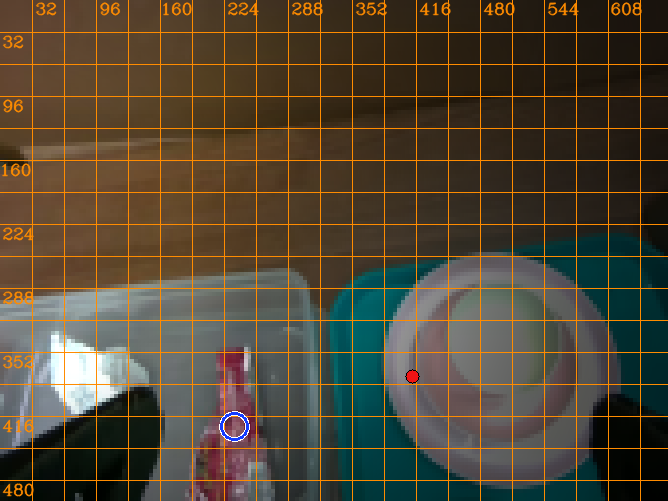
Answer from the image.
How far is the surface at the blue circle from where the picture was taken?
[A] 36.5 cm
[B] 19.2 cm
[A]
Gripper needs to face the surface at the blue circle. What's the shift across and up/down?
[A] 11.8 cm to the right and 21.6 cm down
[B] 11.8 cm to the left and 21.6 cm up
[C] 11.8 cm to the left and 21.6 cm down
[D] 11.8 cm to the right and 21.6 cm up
[C]
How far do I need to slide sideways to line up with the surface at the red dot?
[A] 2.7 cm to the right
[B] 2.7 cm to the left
[A]
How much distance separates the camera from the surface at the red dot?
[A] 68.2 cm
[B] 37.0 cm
[B]
